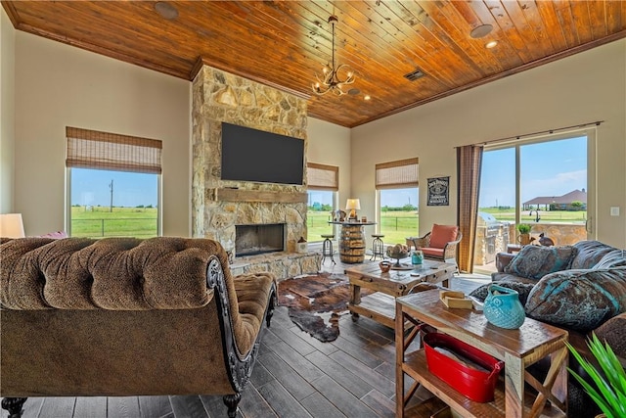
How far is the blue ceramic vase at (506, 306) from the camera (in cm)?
107.9
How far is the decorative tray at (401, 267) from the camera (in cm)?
283.3
